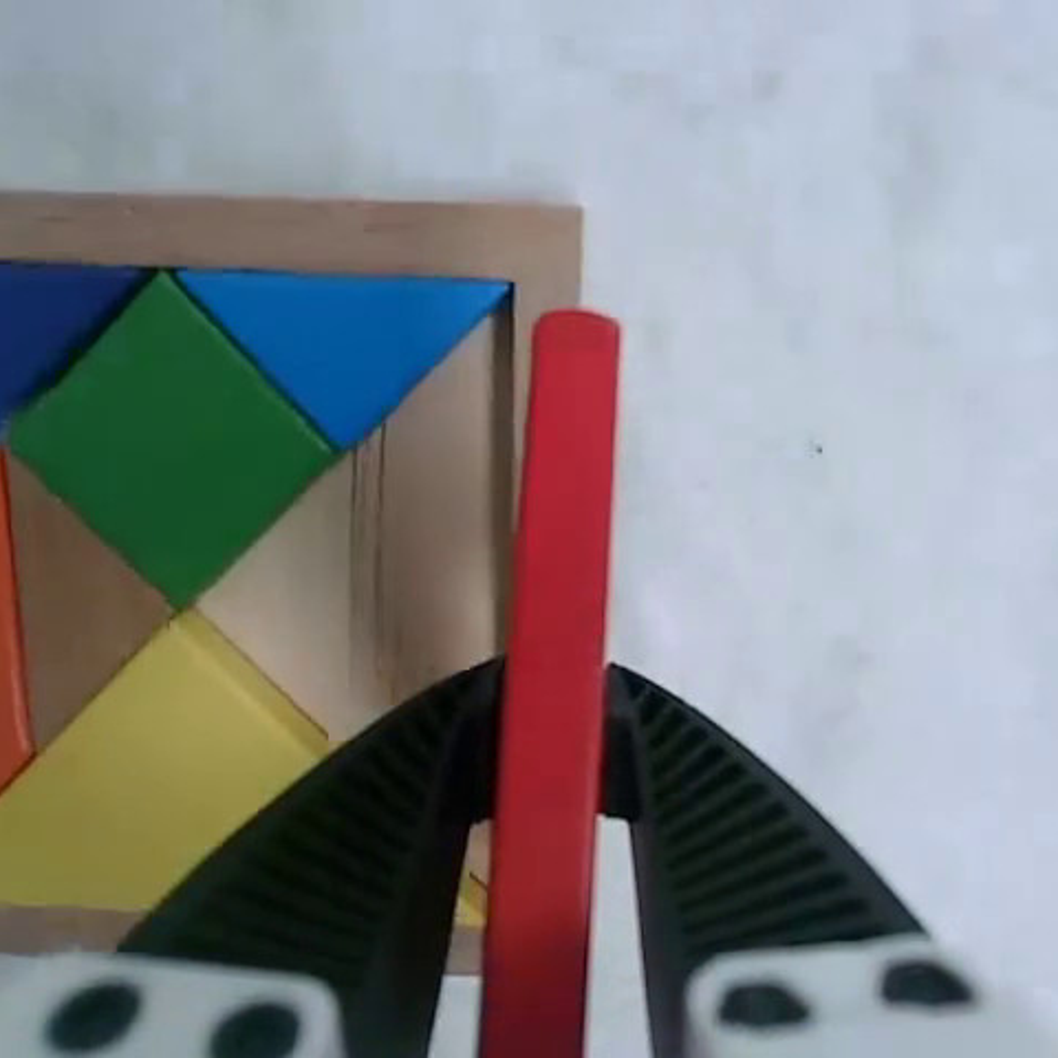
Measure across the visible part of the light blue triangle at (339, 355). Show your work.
Actual span ≈ 2.3 cm
Endpoints: (336, 446), (343, 276)
Apparent span = √((343 - 336)² + (446 - 276)²) = 170 px
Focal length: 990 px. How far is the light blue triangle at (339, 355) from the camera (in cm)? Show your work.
Depth = focal length · actual span / apparent span = 990 · 2.3 / 170 = 13.4 cm
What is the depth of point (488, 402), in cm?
14.5
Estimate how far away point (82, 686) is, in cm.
15.2
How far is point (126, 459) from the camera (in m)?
0.142
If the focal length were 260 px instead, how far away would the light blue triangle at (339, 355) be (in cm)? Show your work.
Depth = focal length · actual span / apparent span = 260 · 2.3 / 170 = 3.5 cm
